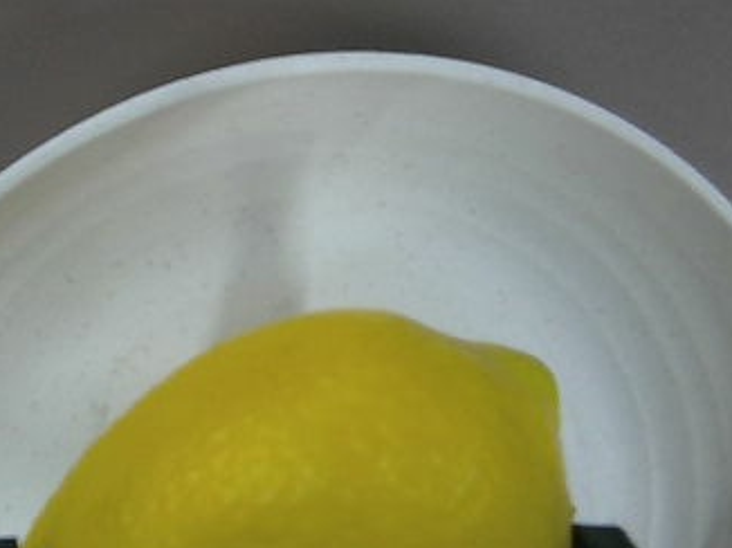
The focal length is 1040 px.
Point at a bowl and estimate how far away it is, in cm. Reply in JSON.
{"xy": [468, 198], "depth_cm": 19.7}
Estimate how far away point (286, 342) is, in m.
0.153
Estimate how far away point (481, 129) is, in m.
0.185
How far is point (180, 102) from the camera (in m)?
0.167
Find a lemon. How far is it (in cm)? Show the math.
Pixel: (313, 540)
Opposite edges: (37, 521), (569, 521)
Size in pixels = 569 - 37 = 532 px
Physical size ~ 7.5 cm
Depth = focal length * physical size / size in pixels = 1040 * 7.5 / 532 = 14.7 cm
